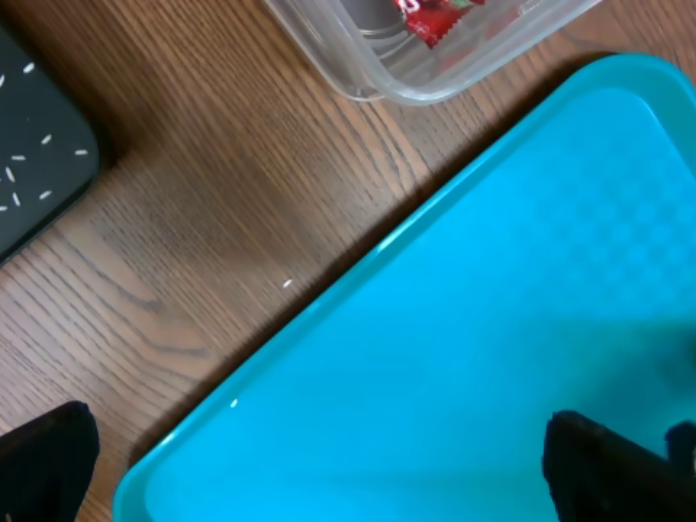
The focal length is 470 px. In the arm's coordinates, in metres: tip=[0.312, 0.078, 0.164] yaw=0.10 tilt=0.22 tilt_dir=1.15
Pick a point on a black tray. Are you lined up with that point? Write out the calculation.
Black tray: at (47, 160)
Going straight down, the gripper lands at: (286, 242)
Error right in the picture ≈ -0.118 m
Error up in the picture ≈ 0.045 m
Picture right, in the arm's axes = (cos(yaw), sin(yaw)) = (cos(0.10), sin(0.10)) = (0.995, 0.100)
Picture up, in the arm's axes = (-sin(yaw), cos(yaw)) = (-0.100, 0.995)
Move = error right × picture right + error up × picture up = -0.118 × (0.995, 0.100) + 0.045 × (-0.100, 0.995) = (-0.122, 0.033) m
New position = tip + move = (0.312, 0.078) + (-0.122, 0.033) = (0.190, 0.111) m
Distance to move = √((-0.122)² + 0.033²) = 0.126 m
Lined up (within 0.02 m)? 0.126 ≥ 0.02, so no
